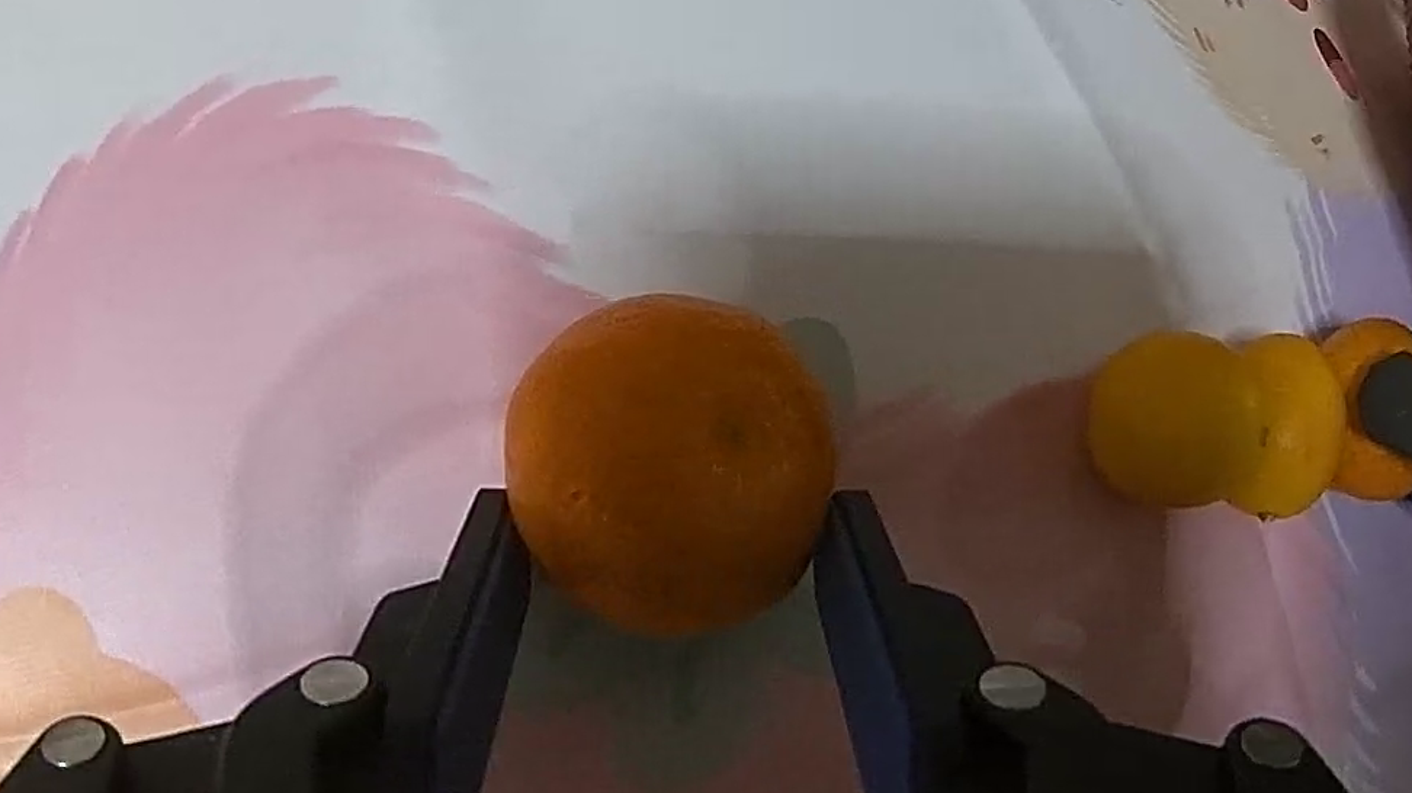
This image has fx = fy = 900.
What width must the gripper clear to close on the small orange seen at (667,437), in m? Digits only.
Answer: 0.041
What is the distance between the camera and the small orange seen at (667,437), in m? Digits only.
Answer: 0.103
